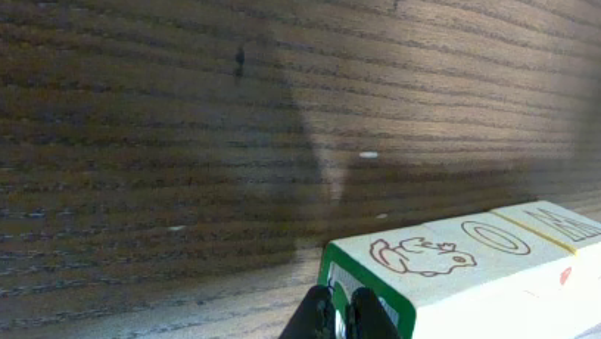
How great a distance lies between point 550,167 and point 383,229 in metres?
0.074

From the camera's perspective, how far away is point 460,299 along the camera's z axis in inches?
3.67

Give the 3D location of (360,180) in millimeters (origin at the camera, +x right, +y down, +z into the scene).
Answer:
(14, 2, 110)

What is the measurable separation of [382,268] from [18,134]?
69mm

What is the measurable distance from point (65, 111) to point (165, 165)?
1.8cm

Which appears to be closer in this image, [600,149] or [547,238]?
[547,238]

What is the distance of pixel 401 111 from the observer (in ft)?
0.361

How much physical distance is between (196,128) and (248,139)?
1.0cm

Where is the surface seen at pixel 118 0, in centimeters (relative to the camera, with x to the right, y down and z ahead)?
(-2.7, -2.5, 7.2)

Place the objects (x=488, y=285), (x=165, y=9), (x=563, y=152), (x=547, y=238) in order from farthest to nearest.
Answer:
1. (x=563, y=152)
2. (x=547, y=238)
3. (x=488, y=285)
4. (x=165, y=9)

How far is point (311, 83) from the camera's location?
95 millimetres

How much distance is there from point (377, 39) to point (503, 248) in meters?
0.060

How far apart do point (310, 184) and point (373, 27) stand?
1.41 inches

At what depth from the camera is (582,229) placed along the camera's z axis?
13.2 cm

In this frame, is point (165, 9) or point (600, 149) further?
point (600, 149)

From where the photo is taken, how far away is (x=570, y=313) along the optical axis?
123mm

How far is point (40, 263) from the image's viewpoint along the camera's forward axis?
0.260 feet

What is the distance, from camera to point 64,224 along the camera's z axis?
0.079m

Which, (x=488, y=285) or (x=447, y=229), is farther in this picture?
(x=447, y=229)

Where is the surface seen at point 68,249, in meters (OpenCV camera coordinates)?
(-0.037, 0.013, 0.081)

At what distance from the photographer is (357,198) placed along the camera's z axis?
0.111 meters

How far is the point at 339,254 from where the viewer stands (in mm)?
107

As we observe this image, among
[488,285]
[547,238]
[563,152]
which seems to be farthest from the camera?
[563,152]
